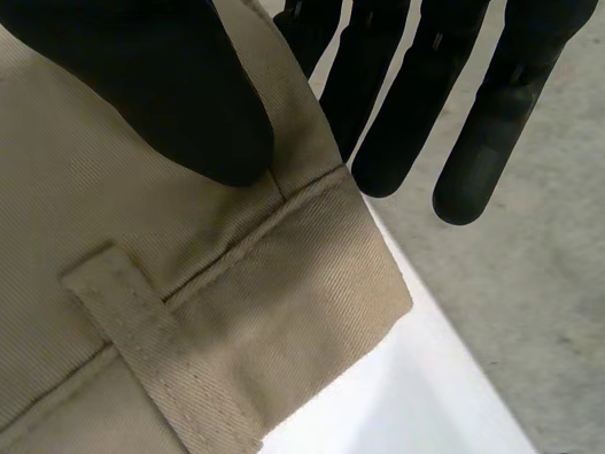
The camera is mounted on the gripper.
Camera-to-point column 457, row 117 range?
A: 56.5 centimeters
B: 102.8 centimeters
-> A
Tell me which of point column 354, row 400 and point column 501, row 393 is more distant from the lens.
A: point column 354, row 400
B: point column 501, row 393
-> B
What's the camera's distance to point column 454, row 337?
A: 57.4 centimeters
B: 140.3 centimeters
C: 219.4 centimeters
D: 89.8 centimeters
-> A
what is distance of point column 491, row 408 to the camera
A: 52.6 centimeters
B: 84.4 centimeters
C: 217.5 centimeters
D: 135.5 centimeters
-> A
Quick check: how far is point column 491, row 408 from point column 457, row 117?
A: 35.4 centimeters
B: 62.8 centimeters
C: 111.3 centimeters
-> A
Compute the depth of point column 553, row 123 in camera coordinates.
A: 30.4 centimeters
B: 51.5 centimeters
-> B
